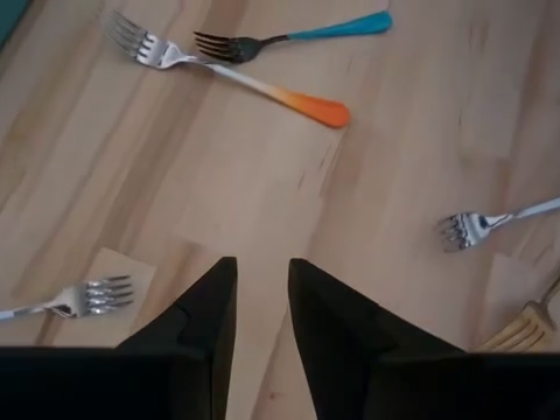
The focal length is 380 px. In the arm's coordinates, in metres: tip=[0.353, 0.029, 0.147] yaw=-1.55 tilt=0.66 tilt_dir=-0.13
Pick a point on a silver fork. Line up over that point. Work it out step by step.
Silver fork: pixel (467, 228)
Where the gripper would land: (223, 310)
Error right in the image ≈ 0.184 m
Error up in the image ≈ 0.060 m
Image right, in the arm's axes = (cos(yaw), sin(yaw)) = (cos(-1.55), sin(-1.55)) = (0.021, -1.000)
Image up, in the arm's axes = (-sin(yaw), cos(yaw)) = (1.000, 0.021)
Move = error right × image right + error up × image up = 0.184 × (0.021, -1.000) + 0.060 × (1.000, 0.021) = (0.064, -0.183) m
Target = tip + move = (0.353, 0.029) + (0.064, -0.183) = (0.417, -0.154) m
Length of the move = √(0.064² + (-0.183)²) = 0.194 m
Already lined up (within 0.02 m)? 0.194 ≥ 0.02, so no
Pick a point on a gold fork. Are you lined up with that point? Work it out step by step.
Gold fork: pixel (526, 336)
Where the gripper would land: (223, 310)
Error right in the image ≈ 0.222 m
Error up in the image ≈ -0.019 m
Image right, in the arm's axes = (cos(yaw), sin(yaw)) = (cos(-1.55), sin(-1.55)) = (0.021, -1.000)
Image up, in the arm's axes = (-sin(yaw), cos(yaw)) = (1.000, 0.021)
Move = error right × image right + error up × image up = 0.222 × (0.021, -1.000) + (-0.019) × (1.000, 0.021) = (-0.014, -0.222) m
Target = tip + move = (0.353, 0.029) + (-0.014, -0.222) = (0.339, -0.193) m
Length of the move = √((-0.014)² + (-0.222)²) = 0.222 m
Lined up (within 0.02 m)? 0.222 ≥ 0.02, so no
